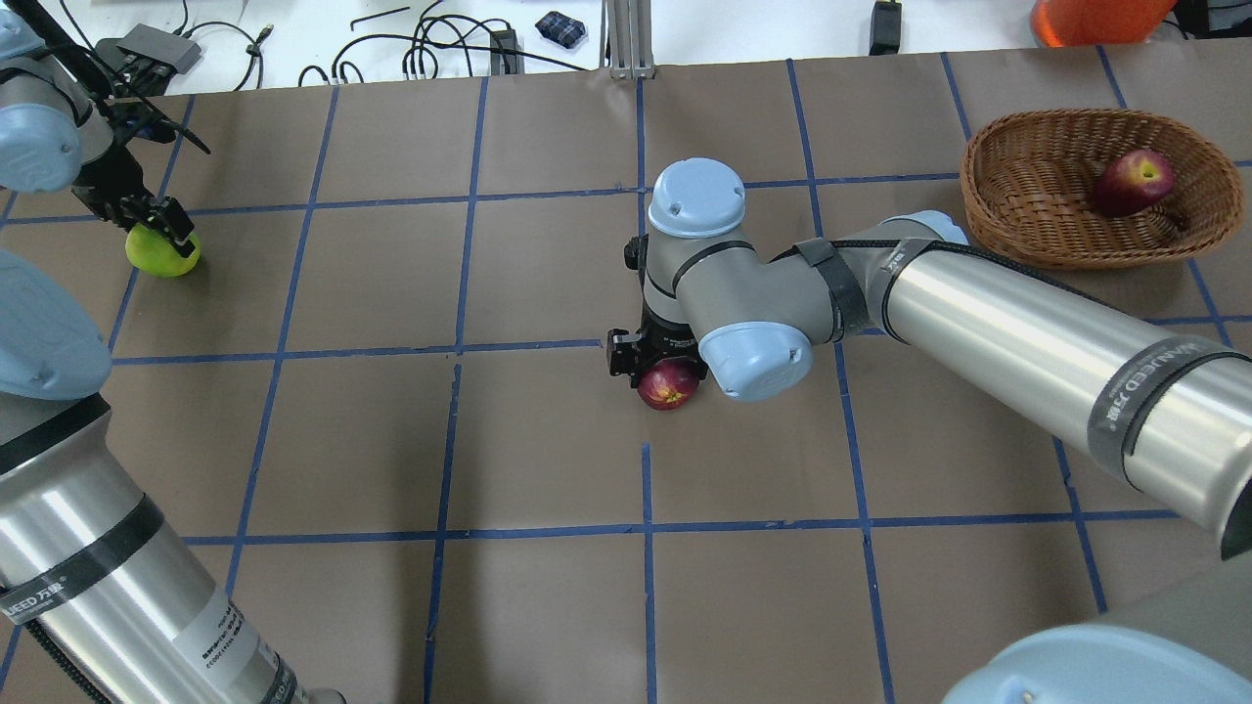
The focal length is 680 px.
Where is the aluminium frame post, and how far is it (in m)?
(626, 39), 0.999 m
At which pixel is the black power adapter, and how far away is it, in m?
(885, 19), 1.171 m
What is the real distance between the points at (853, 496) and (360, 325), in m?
0.664
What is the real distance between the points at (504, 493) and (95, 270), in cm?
70.6
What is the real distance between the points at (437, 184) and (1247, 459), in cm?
94.8
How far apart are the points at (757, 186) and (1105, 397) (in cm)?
69.9
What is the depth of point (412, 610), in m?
0.763
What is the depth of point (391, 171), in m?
1.029
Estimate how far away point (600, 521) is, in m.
0.795
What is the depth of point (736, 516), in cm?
78.5
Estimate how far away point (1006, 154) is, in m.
0.941
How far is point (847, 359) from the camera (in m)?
0.860
